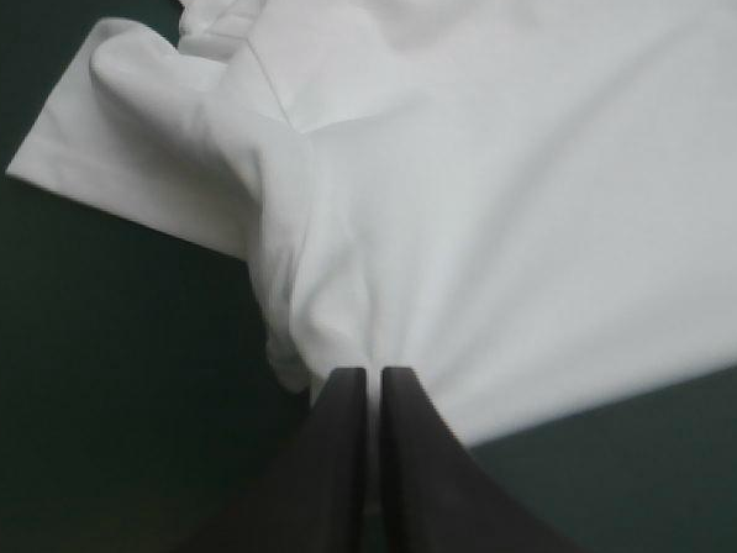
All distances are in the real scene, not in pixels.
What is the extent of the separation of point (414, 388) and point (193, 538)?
0.05 meters

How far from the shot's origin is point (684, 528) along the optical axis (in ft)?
0.77

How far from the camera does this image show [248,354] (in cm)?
25.3

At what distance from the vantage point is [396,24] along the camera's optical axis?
0.840 ft

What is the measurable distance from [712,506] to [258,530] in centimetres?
22.8

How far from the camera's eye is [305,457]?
0.08 m

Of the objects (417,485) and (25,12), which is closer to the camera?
(417,485)

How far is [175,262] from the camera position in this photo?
0.861 feet

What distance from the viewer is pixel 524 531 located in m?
0.07

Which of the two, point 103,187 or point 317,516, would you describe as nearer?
point 317,516

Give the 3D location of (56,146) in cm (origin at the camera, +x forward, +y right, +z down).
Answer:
(27.0, -13.7, -5.8)

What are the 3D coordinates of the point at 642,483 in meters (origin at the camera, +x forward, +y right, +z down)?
(0.239, 0.105, 0.079)

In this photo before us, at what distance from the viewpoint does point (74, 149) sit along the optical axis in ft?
0.88

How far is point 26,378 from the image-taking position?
25.3 cm

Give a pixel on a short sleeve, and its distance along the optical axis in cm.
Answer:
[119,132], 26.3 cm

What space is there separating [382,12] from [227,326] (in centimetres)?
14.8

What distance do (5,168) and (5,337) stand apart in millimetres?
76
